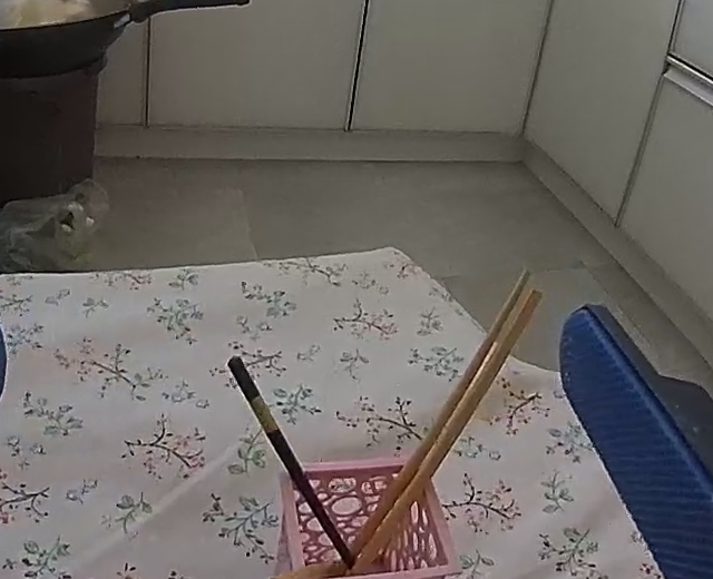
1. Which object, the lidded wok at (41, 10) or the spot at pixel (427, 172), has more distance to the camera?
spot at pixel (427, 172)
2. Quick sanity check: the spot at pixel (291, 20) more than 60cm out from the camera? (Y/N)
Y
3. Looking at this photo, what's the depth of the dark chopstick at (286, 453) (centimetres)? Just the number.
34.0
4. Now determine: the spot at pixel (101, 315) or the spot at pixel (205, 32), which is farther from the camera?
spot at pixel (205, 32)
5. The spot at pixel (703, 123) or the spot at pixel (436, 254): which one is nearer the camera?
spot at pixel (703, 123)
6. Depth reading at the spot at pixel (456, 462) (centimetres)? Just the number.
49.5
